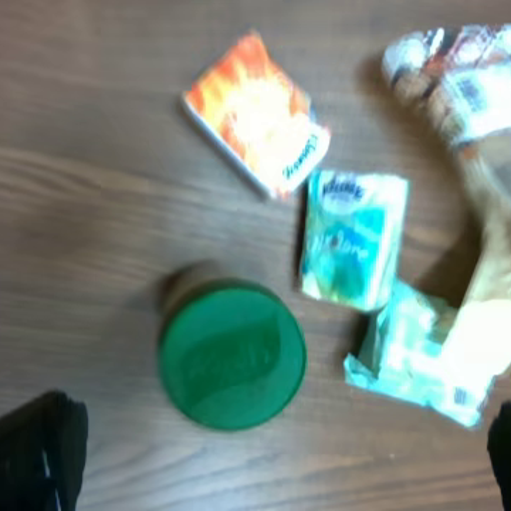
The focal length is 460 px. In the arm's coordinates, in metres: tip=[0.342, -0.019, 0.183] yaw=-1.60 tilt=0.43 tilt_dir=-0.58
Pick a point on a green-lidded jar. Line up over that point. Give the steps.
Green-lidded jar: pixel (233, 354)
Spot straight below the gripper: (223, 311)
Offset right in the picture ≈ 0.004 m
Offset up in the picture ≈ -0.019 m
Picture right, in the arm's axes = (cos(yaw), sin(yaw)) = (cos(-1.60), sin(-1.60)) = (-0.029, -1.000)
Picture up, in the arm's axes = (-sin(yaw), cos(yaw)) = (1.000, -0.029)
Move = offset right * picture right + offset up * picture up = 0.004 * (-0.029, -1.000) + (-0.019) * (1.000, -0.029) = (-0.019, -0.003) m
Goal = tip + move = (0.342, -0.019) + (-0.019, -0.003) = (0.323, -0.022) m
Length of the move = sqrt((-0.019)^2 + (-0.003)^2) = 0.019 m
Lined up to begin with (within 0.02 m)? 0.019 < 0.02, so yes
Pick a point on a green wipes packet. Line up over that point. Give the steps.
Green wipes packet: pixel (356, 200)
Spot straight below the gripper: (223, 311)
Offset right in the picture ≈ 0.077 m
Offset up in the picture ≈ 0.050 m
Picture right, in the arm's axes = (cos(yaw), sin(yaw)) = (cos(-1.60), sin(-1.60)) = (-0.029, -1.000)
Picture up, in the arm's axes = (-sin(yaw), cos(yaw)) = (1.000, -0.029)
Move = offset right * picture right + offset up * picture up = 0.077 * (-0.029, -1.000) + 0.050 * (1.000, -0.029) = (0.048, -0.078) m
Goal = tip + move = (0.342, -0.019) + (0.048, -0.078) = (0.390, -0.097) m
Length of the move = sqrt(0.048^2 + (-0.078)^2) = 0.092 m
Lined up to begin with (within 0.02 m)? 0.092 >= 0.02, so no
